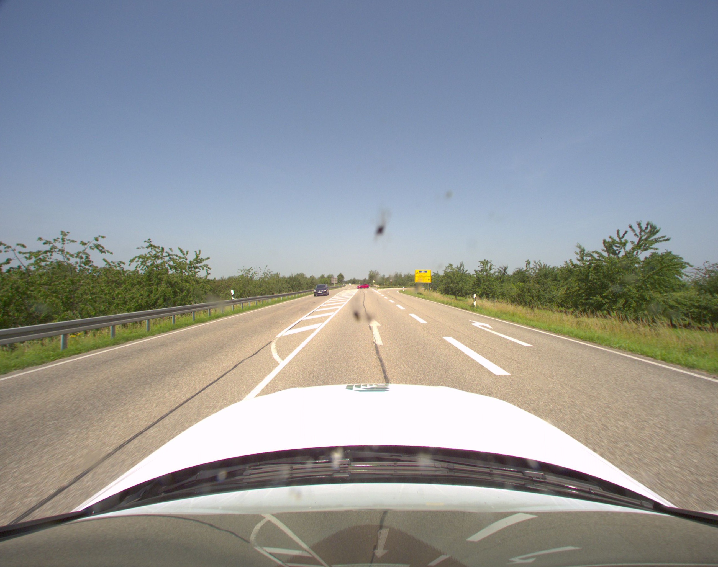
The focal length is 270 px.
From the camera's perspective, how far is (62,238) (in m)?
13.8

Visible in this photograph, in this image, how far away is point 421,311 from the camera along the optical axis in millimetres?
15714

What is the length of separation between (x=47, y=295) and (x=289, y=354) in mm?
15102

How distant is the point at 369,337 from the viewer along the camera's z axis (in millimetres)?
7844

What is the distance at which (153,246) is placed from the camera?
1932cm

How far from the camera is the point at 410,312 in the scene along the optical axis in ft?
49.4

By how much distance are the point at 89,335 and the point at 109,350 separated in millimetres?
3097

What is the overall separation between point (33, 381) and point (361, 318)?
9435 millimetres

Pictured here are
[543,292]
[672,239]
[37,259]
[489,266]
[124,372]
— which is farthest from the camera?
[489,266]

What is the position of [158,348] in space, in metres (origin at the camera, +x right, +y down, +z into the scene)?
(-5.45, 1.74, 7.12)

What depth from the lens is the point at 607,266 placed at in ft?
62.0

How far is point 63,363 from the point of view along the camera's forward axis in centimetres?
591

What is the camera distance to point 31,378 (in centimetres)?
485

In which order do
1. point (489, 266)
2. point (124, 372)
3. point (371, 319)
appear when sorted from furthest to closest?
1. point (489, 266)
2. point (371, 319)
3. point (124, 372)

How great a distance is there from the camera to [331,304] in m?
22.1

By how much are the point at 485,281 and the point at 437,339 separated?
33.6 m

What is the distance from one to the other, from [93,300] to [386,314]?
14.4 meters

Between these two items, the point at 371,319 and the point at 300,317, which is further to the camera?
the point at 300,317

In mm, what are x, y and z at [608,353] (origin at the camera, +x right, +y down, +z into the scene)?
(5668, 1641, 6226)

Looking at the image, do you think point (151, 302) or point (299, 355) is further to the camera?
point (151, 302)

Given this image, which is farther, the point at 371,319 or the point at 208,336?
the point at 371,319

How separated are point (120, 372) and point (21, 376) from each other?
1787 millimetres

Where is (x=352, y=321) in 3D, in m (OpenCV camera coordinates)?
(-0.49, 1.66, 11.30)
